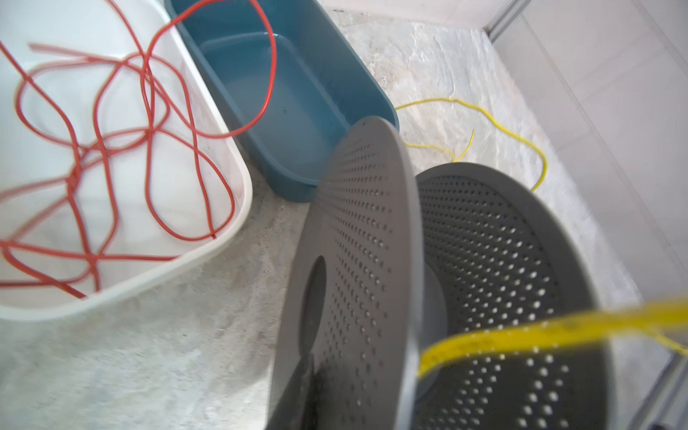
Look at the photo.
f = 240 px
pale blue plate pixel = Pale blue plate not visible.
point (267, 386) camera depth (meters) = 0.207
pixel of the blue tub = (294, 182)
